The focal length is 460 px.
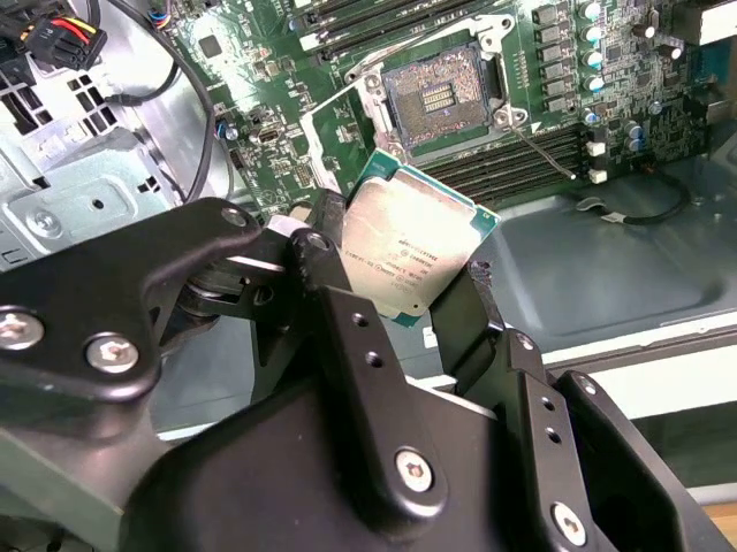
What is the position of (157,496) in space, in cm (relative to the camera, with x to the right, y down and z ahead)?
(-2.5, 2.6, 5.3)

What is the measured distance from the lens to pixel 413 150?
304 millimetres

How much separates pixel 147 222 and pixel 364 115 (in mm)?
228

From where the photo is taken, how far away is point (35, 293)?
0.209 ft

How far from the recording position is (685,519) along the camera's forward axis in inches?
3.28

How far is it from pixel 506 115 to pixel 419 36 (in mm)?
72

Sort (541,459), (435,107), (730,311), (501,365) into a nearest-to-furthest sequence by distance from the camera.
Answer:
(541,459)
(501,365)
(730,311)
(435,107)

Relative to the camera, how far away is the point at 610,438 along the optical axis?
0.327 feet

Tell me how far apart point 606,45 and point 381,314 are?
22.7cm

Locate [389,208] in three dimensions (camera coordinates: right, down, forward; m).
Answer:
(0.007, -0.020, 0.137)

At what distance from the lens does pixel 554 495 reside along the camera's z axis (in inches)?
2.84

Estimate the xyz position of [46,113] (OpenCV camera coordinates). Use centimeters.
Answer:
(-17.5, -8.8, 24.6)

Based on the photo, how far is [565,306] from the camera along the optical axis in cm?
24.4

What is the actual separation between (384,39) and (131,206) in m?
0.171

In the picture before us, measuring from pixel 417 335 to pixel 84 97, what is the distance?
0.249m

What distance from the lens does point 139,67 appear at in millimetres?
289

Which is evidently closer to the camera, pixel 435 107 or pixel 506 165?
pixel 435 107

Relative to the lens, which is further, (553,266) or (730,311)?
(553,266)

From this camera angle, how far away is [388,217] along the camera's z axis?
13.9 cm

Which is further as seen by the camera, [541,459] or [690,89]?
[690,89]

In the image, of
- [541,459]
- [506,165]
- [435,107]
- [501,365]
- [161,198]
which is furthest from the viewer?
[506,165]

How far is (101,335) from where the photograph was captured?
63mm
